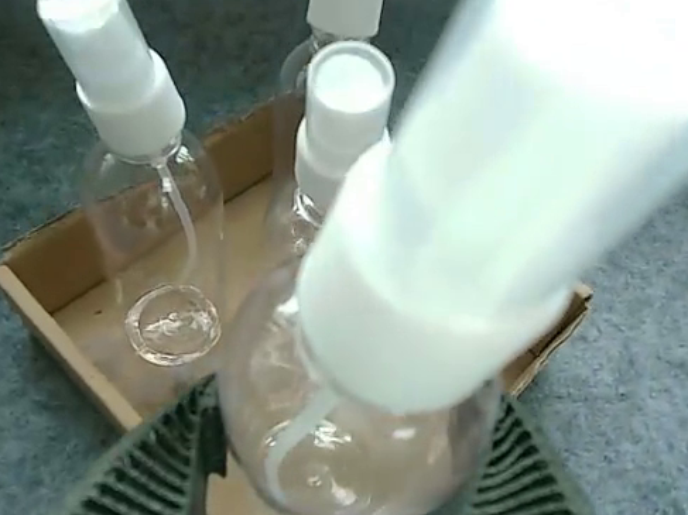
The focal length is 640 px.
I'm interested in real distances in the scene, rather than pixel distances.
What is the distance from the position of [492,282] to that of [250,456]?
0.056 m

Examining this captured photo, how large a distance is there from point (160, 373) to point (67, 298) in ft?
0.165

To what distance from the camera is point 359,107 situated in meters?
0.131

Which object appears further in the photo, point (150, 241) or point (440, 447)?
point (150, 241)

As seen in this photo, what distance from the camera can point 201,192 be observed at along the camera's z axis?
182mm

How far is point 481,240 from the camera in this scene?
5.9cm

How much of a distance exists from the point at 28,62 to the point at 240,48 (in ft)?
0.365

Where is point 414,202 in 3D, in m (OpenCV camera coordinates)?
(0.007, -0.005, 0.060)

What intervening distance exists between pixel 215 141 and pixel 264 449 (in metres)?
0.187

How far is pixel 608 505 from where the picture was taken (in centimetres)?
23.5

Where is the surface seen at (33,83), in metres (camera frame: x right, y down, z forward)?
(-0.158, -0.088, 0.324)

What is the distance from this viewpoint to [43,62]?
1.096 feet

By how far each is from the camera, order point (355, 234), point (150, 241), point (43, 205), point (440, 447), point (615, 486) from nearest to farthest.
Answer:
point (355, 234) → point (440, 447) → point (150, 241) → point (615, 486) → point (43, 205)

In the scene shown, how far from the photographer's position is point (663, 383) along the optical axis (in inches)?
10.55

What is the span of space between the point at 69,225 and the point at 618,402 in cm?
22.4

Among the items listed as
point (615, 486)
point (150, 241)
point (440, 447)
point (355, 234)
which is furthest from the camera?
point (615, 486)

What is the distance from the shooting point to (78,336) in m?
0.244

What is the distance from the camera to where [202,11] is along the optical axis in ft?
1.230

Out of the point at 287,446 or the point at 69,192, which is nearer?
the point at 287,446

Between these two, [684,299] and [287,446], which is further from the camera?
[684,299]

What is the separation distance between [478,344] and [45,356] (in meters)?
0.217

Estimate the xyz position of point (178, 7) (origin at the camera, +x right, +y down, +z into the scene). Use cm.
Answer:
(-9.7, -14.6, 37.5)

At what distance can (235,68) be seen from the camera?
350 millimetres
